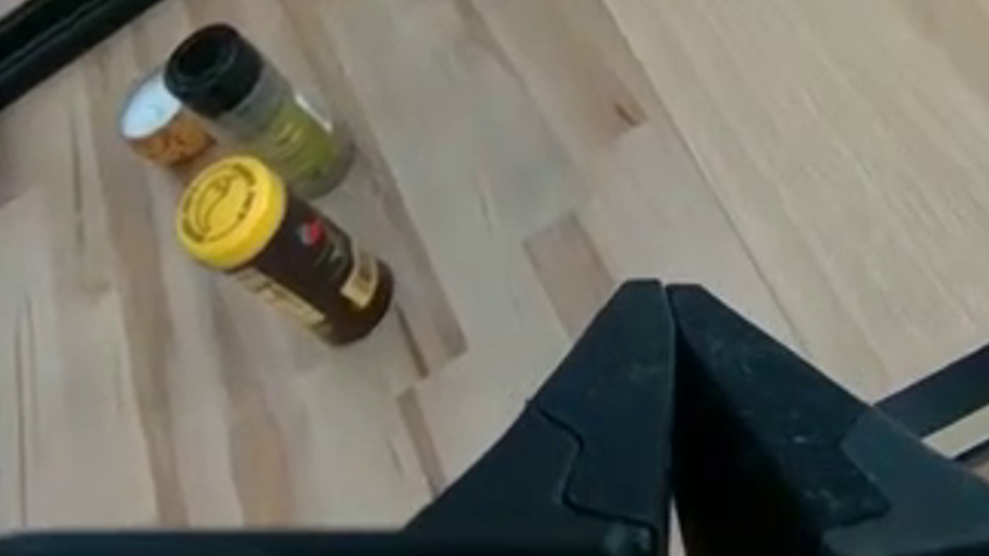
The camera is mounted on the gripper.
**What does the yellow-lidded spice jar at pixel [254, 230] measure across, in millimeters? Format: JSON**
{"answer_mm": 43}

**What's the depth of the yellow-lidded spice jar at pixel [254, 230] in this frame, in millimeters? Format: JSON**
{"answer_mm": 411}

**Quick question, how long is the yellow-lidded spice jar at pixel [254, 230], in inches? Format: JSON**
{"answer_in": 4.4}

